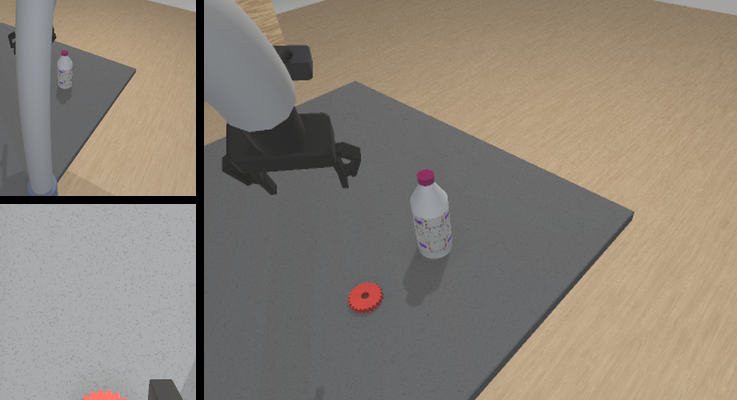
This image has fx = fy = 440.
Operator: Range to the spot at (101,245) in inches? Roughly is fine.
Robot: about 17 inches
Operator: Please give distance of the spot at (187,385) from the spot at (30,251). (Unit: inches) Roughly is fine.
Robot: about 8 inches
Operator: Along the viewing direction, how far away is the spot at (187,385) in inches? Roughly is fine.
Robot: about 16 inches
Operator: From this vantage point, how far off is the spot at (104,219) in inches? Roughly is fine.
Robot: about 17 inches
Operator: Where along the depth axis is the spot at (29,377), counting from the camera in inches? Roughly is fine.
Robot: about 16 inches
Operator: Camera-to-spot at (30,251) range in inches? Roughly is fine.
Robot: about 17 inches
